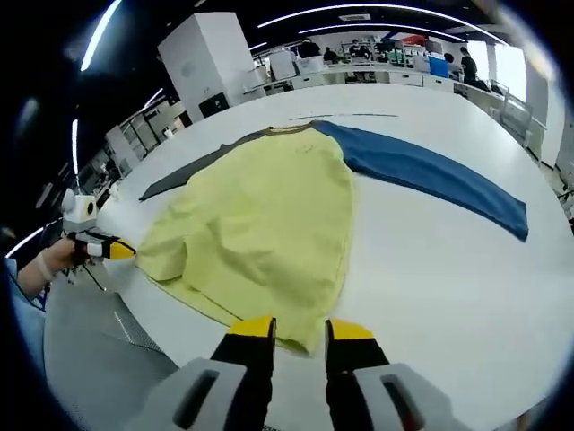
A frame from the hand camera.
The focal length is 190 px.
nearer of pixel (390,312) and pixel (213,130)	pixel (390,312)
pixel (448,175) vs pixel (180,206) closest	pixel (448,175)
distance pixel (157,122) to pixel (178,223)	233.6 inches
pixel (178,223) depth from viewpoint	10.4 inches
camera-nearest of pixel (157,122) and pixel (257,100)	pixel (257,100)
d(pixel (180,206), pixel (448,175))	16.6 inches
